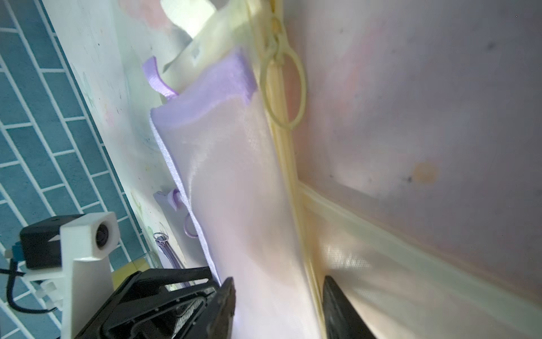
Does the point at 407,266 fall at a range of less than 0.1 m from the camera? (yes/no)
yes
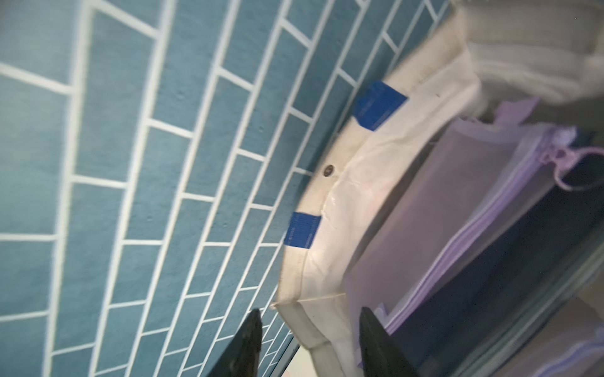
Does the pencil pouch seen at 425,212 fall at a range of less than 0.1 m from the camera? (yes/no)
no
